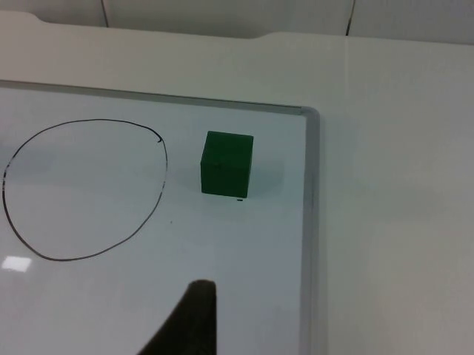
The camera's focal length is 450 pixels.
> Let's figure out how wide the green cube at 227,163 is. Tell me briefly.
For the green cube at 227,163, the width is 50 mm.
